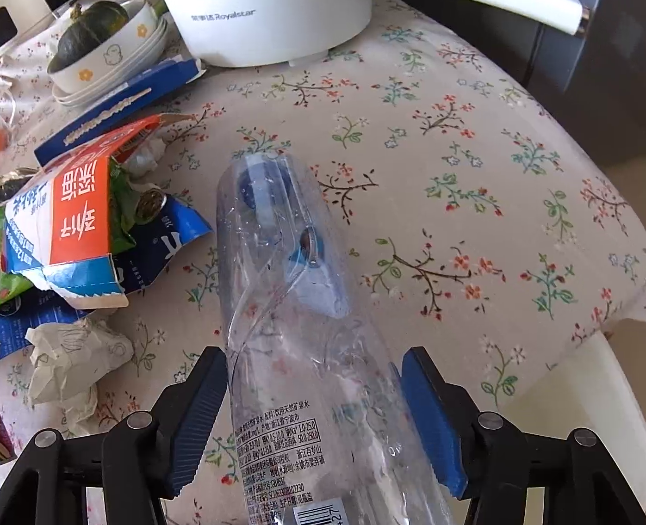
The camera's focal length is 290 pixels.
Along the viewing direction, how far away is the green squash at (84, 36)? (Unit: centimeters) The camera is 23.8 cm from the green squash at (84, 36).
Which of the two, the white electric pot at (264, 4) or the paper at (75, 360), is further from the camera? I think the white electric pot.
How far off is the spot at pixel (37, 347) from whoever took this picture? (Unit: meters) Looks like 0.135 m.
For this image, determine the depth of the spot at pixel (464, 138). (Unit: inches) Somewhere near 9.1 in.
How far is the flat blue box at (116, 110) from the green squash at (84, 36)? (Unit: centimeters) Around 15.5 cm.
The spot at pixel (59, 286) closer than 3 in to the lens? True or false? false
